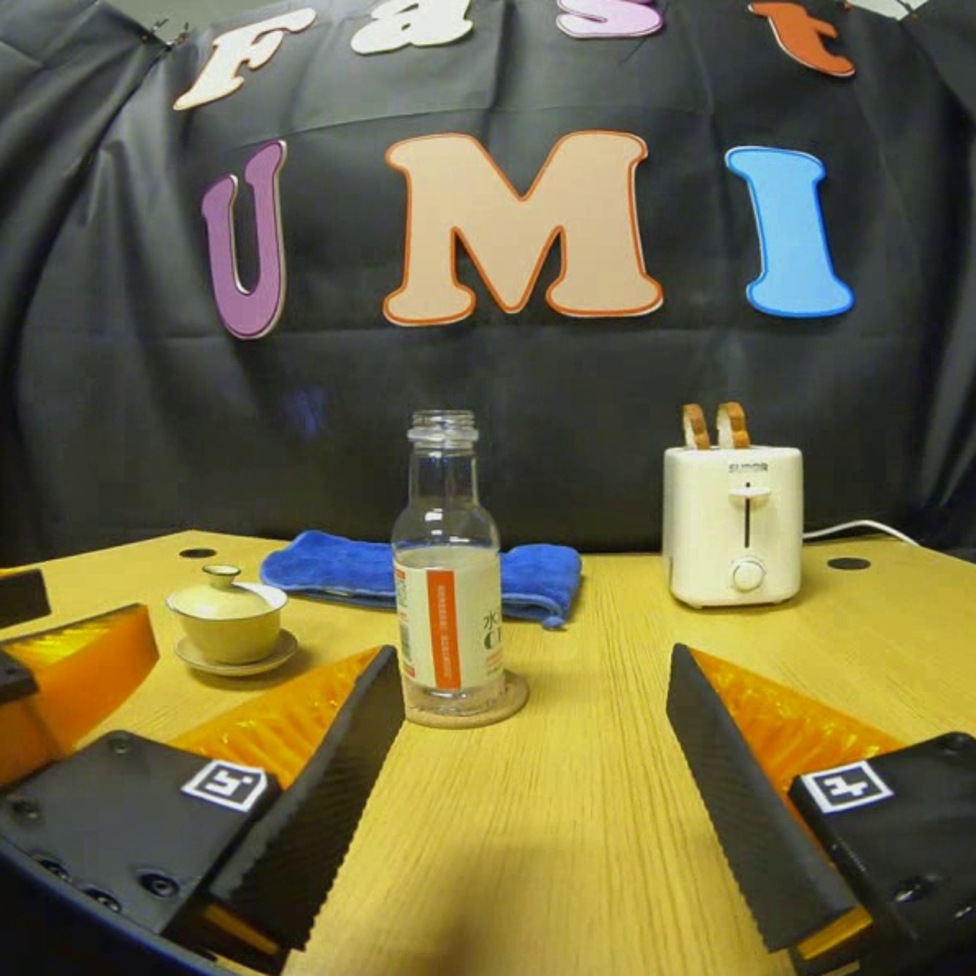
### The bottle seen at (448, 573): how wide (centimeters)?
6.1 centimeters

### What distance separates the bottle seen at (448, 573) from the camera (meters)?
0.279 meters

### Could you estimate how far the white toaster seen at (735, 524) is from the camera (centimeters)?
47.8 centimeters

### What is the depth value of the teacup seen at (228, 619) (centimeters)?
28.8 centimeters

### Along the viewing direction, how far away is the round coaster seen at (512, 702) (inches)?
11.9 inches

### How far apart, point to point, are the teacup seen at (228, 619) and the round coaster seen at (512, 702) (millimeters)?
203 millimeters

